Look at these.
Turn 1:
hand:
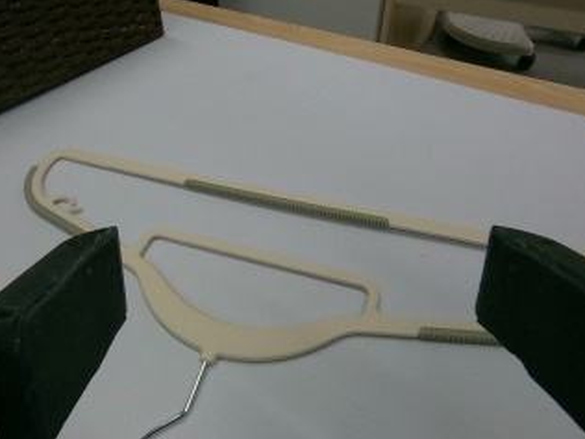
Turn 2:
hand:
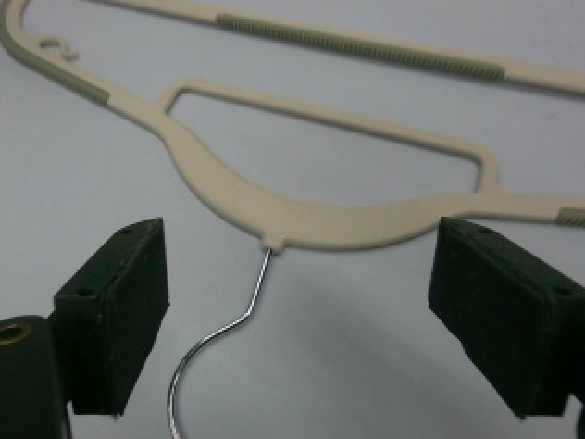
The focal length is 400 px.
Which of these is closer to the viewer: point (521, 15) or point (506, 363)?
point (506, 363)
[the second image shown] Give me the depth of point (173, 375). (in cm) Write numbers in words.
thirteen centimetres
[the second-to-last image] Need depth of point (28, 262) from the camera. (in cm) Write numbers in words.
twenty-five centimetres
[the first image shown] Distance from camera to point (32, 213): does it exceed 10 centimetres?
yes
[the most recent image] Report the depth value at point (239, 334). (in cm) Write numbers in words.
fourteen centimetres
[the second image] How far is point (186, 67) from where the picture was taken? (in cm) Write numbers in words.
twenty-one centimetres
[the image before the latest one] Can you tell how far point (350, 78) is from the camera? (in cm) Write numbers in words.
forty-one centimetres
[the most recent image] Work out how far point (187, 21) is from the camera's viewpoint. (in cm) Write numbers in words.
twenty-two centimetres
